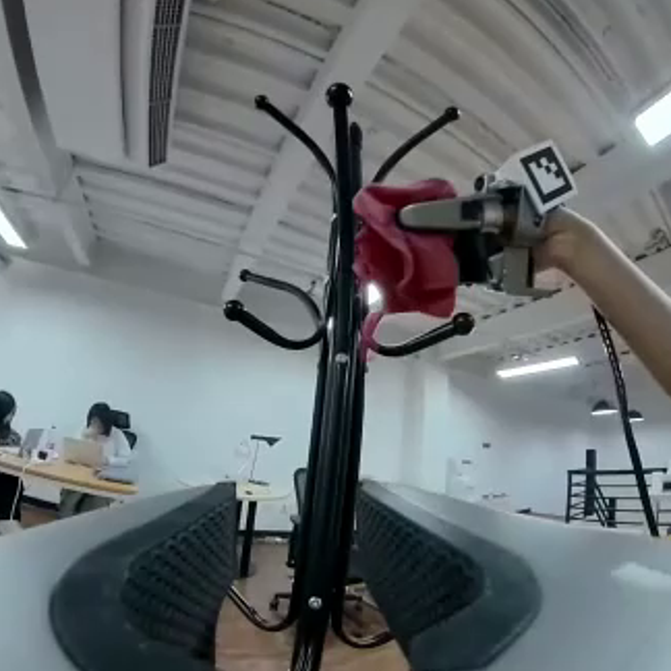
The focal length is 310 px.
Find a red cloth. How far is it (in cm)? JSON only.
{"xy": [415, 266], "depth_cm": 29.6}
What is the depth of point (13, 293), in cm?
274.4
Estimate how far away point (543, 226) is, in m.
0.254
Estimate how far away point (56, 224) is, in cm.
278.0
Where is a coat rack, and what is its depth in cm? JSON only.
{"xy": [340, 369], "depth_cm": 30.8}
